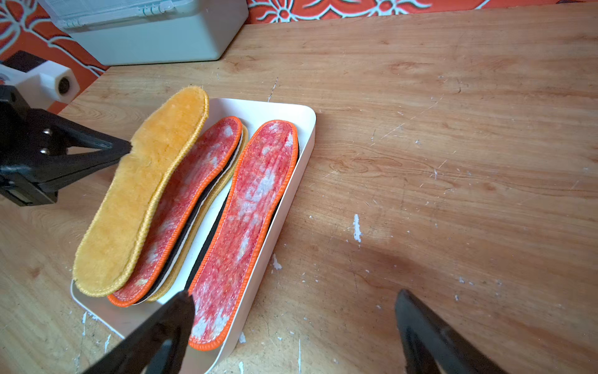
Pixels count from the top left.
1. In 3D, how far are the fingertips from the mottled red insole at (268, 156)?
The mottled red insole at (268, 156) is 0.179 metres away.
